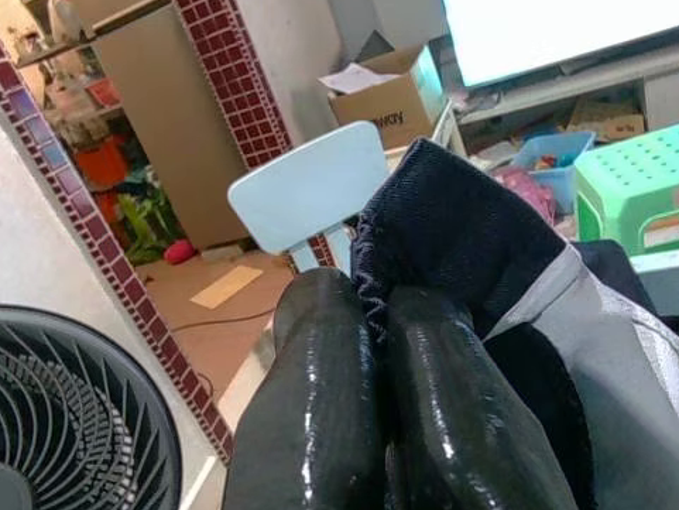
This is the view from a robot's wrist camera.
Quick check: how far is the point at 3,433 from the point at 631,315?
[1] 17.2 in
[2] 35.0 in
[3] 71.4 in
[1] 17.2 in

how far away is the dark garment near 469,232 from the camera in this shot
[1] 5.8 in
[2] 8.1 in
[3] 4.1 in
[3] 4.1 in

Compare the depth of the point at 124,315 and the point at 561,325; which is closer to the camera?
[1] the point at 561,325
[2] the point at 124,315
[1] the point at 561,325

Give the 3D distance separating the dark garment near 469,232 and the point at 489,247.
0.2 in

